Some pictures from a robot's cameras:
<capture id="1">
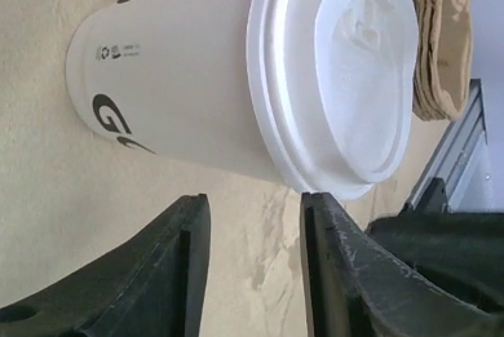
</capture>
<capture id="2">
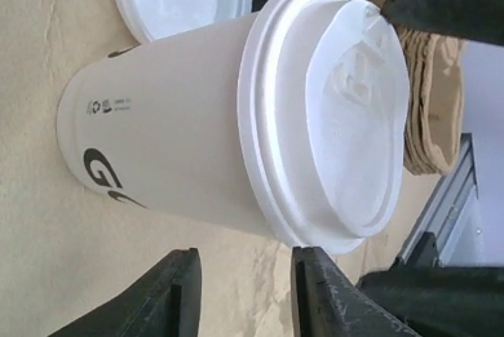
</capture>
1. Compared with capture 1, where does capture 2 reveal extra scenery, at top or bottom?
Top
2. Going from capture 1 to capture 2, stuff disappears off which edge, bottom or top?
Bottom
